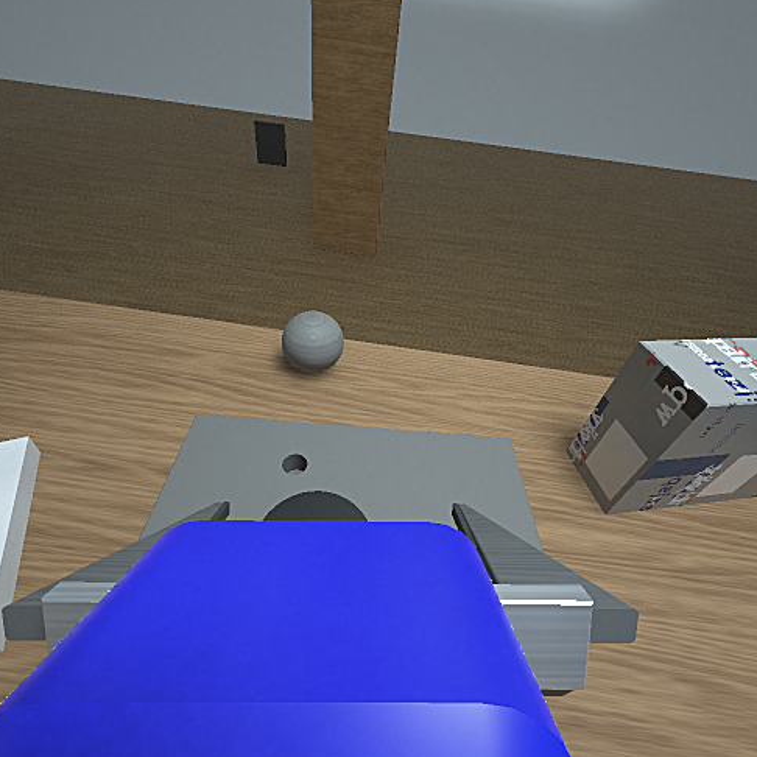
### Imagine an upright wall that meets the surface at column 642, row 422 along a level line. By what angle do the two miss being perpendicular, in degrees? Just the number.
90

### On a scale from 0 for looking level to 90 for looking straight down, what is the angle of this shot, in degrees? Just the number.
43

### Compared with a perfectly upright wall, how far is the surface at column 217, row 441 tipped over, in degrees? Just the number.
90

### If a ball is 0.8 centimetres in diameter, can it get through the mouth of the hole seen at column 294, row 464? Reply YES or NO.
YES

